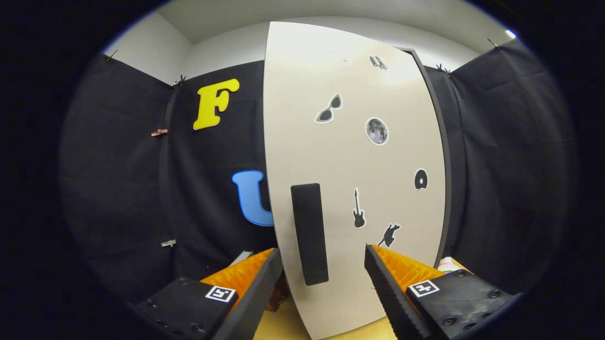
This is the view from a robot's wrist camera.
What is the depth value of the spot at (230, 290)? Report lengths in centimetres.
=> 6.7 centimetres
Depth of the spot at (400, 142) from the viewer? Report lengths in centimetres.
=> 26.5 centimetres
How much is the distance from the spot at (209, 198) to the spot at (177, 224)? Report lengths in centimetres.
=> 29.2 centimetres
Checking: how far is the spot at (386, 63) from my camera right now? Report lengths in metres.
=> 0.271 metres
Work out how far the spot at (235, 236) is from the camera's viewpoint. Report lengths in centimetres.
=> 78.9 centimetres
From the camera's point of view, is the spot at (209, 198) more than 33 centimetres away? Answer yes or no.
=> yes
